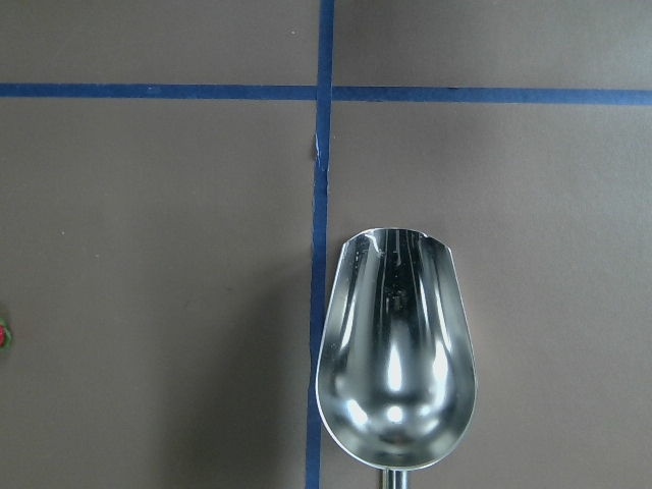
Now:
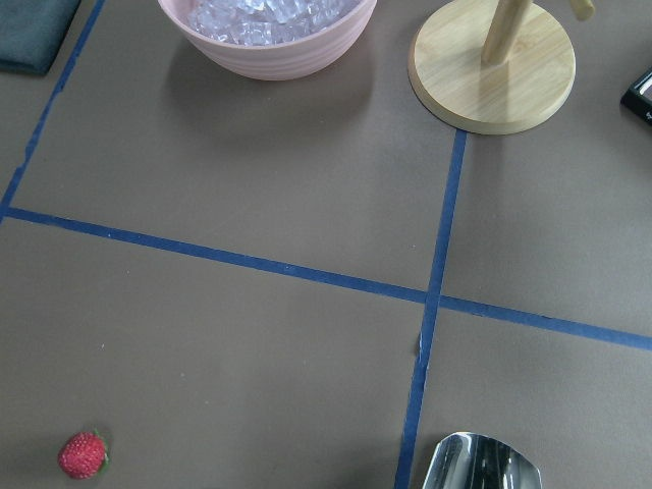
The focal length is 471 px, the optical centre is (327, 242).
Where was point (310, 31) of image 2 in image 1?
out of view
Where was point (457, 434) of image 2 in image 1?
[365, 232]
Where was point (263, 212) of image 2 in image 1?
[106, 26]
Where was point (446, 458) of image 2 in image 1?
[357, 258]
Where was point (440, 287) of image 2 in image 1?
[330, 77]
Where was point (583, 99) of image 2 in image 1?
out of view
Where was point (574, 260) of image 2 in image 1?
[479, 14]
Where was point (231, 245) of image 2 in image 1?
[78, 74]
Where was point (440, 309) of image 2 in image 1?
[334, 102]
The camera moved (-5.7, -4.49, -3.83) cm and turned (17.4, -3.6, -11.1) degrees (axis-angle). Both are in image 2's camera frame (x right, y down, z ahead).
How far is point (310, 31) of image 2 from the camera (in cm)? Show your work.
In image 1: out of view, so can't triangulate
Depth by eye ≈ 40.7 cm
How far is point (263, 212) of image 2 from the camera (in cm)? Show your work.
In image 1: (106, 26)
Lens distortion: small
Without the rotation = (106, 26) rotated by (-17.4, 3.6, 11.1) degrees = (187, 154)
Shift in x = 187 - 263 = -76 px
Pixels from centre = 187 - 327 = -140 px
Depth = (focal length * move right - pixels from centre * move ahead) / shift = (471 * (-5.7) - (-140) * (-3.83)) / (-76) = (-2684.7 - 536.2) / (-76) = -3220.9 / (-76) = 42.4 cm
